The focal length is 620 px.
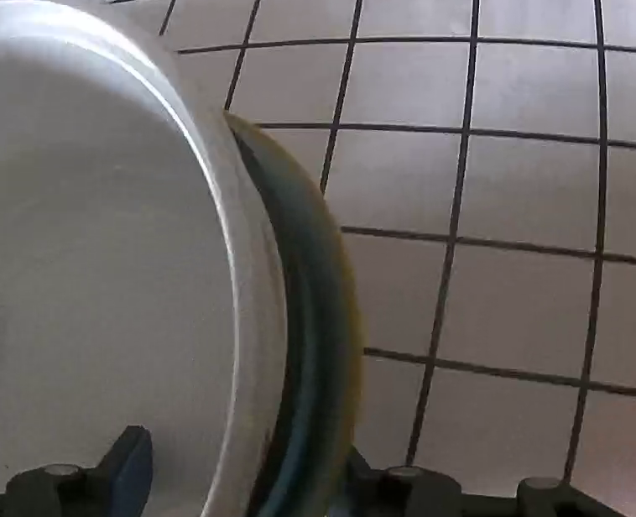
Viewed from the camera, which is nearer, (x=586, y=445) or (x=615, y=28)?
(x=586, y=445)

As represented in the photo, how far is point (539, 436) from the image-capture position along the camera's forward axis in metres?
0.169

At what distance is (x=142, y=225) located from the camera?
0.129m

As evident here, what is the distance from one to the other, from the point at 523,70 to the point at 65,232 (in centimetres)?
16.2

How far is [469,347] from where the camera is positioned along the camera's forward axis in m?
0.185

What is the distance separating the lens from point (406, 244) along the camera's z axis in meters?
0.202

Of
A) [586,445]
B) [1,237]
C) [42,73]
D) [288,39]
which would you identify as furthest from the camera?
[288,39]

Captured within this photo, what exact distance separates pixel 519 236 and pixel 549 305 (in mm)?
24

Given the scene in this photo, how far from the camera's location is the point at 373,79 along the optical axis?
227 mm

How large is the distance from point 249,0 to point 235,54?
3.0 centimetres

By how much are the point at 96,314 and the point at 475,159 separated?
13.2cm

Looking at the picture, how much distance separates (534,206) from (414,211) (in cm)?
4.0

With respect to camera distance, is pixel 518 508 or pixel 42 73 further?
pixel 42 73

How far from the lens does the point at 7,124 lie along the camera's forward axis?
0.405ft

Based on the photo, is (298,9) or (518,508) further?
(298,9)

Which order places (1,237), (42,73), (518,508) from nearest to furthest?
(518,508) → (42,73) → (1,237)

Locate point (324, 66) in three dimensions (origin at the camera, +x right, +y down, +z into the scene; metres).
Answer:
(0.004, -0.075, 0.236)

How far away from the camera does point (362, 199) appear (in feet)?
0.699

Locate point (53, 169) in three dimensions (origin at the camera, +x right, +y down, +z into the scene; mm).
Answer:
(-59, -21, 131)

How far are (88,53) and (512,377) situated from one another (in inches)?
5.66

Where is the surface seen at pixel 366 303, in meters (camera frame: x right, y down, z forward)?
(0.016, 0.014, 0.200)

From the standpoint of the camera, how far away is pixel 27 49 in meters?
0.107

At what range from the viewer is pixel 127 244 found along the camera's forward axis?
0.131 meters
